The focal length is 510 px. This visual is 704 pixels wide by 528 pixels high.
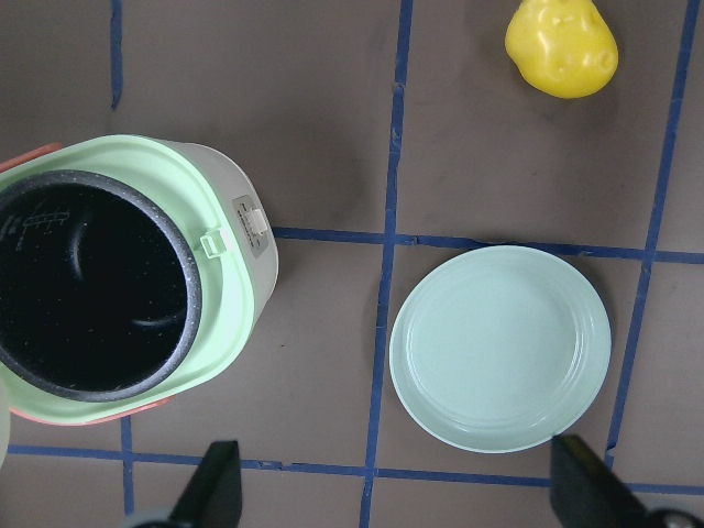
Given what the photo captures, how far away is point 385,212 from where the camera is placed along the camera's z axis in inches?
18.28

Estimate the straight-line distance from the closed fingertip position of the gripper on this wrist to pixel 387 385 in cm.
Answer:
34.7

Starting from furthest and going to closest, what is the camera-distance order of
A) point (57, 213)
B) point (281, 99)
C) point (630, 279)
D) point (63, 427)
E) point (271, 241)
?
point (63, 427) > point (630, 279) > point (281, 99) > point (271, 241) > point (57, 213)

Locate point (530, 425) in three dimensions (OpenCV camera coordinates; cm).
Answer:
(16.8, 16.1, 49.7)

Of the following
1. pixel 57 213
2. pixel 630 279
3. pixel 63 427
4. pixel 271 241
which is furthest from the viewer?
pixel 63 427

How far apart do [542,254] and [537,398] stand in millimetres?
147

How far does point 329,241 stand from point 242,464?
0.818ft

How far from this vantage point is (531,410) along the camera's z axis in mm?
497

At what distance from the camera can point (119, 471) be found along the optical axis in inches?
20.62

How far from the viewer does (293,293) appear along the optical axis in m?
0.481

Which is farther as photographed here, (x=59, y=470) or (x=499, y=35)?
(x=59, y=470)

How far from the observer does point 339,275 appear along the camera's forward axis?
1.565ft

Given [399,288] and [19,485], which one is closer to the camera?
[399,288]

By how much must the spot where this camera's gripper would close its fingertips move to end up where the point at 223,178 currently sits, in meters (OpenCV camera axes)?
(-0.103, -0.116, 0.189)

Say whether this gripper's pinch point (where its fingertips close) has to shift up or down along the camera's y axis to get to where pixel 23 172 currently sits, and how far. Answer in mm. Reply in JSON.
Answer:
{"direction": "up", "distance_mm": 113}

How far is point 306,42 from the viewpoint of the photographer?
0.434m

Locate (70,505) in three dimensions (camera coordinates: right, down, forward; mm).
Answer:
(-304, 259, 533)

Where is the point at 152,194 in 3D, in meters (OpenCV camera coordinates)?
(-0.113, -0.037, 0.280)

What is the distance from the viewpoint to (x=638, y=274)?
475 mm

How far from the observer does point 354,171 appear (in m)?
0.456

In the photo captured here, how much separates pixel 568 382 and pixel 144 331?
388mm

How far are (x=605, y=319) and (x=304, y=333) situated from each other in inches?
11.08

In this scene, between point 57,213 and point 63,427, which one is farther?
point 63,427

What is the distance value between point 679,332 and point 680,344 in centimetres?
1.3

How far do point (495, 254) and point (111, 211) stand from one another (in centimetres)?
32.5

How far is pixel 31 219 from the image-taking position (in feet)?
1.090

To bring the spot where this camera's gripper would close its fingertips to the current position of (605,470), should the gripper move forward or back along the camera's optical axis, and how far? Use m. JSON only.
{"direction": "back", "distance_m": 0.035}
